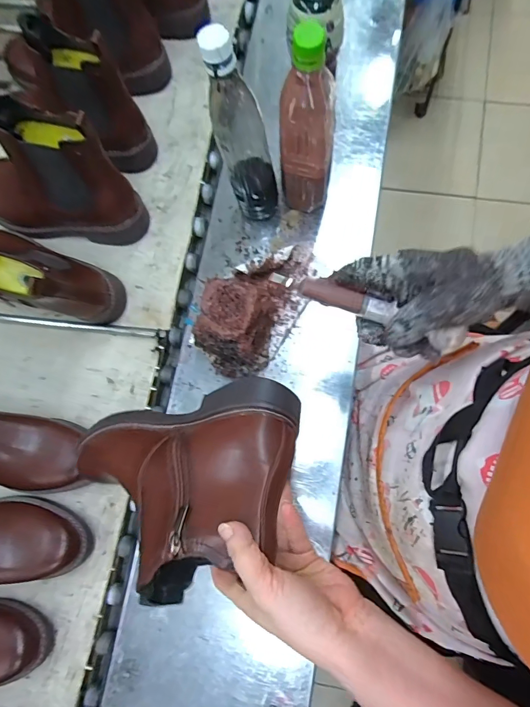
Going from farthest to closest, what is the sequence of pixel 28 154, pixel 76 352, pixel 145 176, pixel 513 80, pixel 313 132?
pixel 513 80, pixel 145 176, pixel 76 352, pixel 28 154, pixel 313 132

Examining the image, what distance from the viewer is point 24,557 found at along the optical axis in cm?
45.7

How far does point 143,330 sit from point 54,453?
0.662 ft

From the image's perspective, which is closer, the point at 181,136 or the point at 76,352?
the point at 76,352

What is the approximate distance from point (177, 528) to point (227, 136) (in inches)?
16.35

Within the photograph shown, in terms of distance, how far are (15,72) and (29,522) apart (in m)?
0.69

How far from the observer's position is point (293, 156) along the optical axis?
0.51 m

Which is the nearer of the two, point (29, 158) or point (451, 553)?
point (451, 553)

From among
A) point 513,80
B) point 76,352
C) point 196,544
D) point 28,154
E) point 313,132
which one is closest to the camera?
point 196,544

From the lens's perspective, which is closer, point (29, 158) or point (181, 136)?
point (29, 158)

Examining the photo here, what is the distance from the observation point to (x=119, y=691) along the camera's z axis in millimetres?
407

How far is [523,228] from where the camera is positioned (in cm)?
141.0

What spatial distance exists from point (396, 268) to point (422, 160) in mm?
1431

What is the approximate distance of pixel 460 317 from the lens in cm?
32.9

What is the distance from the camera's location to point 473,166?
1.56m

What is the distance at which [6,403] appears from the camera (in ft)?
1.85

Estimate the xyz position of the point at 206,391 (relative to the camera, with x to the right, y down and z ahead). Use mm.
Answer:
(-75, 55, 522)

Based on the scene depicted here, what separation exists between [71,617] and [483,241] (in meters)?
1.59

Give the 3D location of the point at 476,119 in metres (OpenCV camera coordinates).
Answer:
(0.752, -0.805, 1.520)

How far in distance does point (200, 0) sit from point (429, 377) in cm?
71.1

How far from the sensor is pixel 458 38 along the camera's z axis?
4.945ft

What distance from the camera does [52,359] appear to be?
0.59 meters

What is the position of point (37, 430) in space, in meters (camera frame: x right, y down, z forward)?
(-0.276, 0.099, 0.497)
